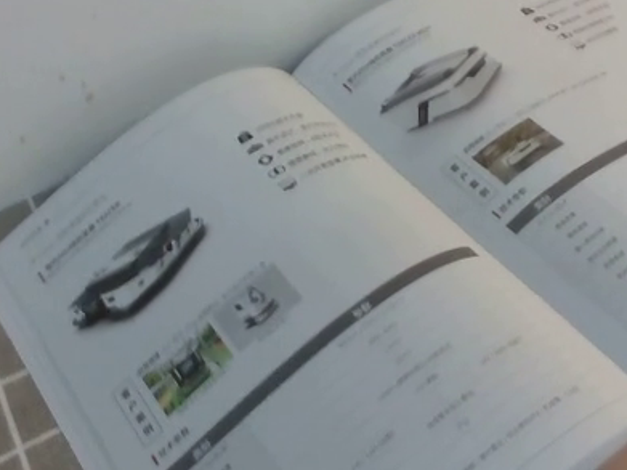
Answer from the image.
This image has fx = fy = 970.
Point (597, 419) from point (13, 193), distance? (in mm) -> It's about 353 mm.
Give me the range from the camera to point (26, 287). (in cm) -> Around 53.5 cm.
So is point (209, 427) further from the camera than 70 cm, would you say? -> no
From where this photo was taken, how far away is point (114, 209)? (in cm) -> Depth: 53.5 cm.
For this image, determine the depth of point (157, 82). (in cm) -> 57.1 cm from the camera.
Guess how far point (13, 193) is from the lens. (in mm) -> Somewhere near 574 mm.
